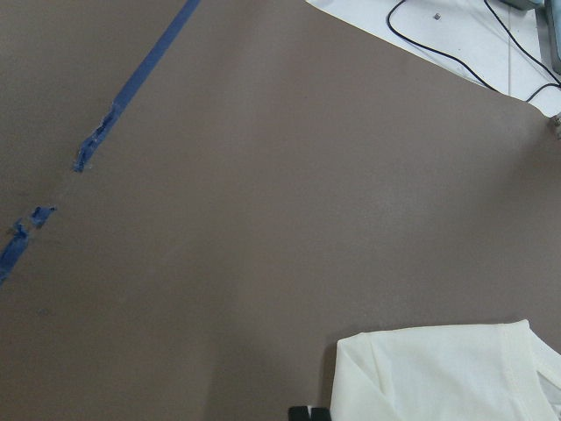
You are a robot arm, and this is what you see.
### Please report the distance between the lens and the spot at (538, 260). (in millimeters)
The spot at (538, 260) sits about 331 millimeters away.

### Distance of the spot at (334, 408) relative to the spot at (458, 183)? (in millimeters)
It's about 212 millimeters.

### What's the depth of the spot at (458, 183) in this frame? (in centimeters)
Looks like 34.5 centimeters.

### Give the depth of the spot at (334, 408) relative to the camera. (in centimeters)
The depth is 23.5 centimeters.

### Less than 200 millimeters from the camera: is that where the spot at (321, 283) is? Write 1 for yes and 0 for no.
0

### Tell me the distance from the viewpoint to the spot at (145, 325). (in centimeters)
It's 22.8 centimeters away.

